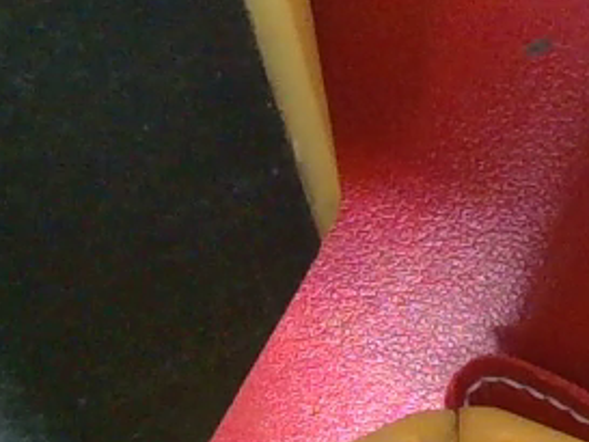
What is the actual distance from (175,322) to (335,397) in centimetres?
5.1

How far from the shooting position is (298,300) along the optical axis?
0.12m

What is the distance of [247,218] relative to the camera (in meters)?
0.08

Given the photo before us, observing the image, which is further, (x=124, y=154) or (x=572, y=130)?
(x=572, y=130)

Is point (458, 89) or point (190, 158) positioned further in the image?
point (458, 89)

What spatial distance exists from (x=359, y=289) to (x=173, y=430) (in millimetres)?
40

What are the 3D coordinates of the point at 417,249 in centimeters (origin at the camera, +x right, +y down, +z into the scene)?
(1.5, 0.3, 10.4)

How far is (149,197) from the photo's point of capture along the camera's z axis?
0.221 ft

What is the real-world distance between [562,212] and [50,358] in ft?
0.17

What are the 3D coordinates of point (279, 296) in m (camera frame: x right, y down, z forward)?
(-0.001, 0.007, 0.085)

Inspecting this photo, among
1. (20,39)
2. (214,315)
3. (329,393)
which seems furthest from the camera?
(329,393)

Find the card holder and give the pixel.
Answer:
[549,152]

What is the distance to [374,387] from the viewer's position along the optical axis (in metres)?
0.12

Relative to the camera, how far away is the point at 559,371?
0.311 ft

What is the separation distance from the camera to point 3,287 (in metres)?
0.06

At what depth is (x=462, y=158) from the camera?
0.314 feet

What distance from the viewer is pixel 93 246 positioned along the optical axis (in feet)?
0.21
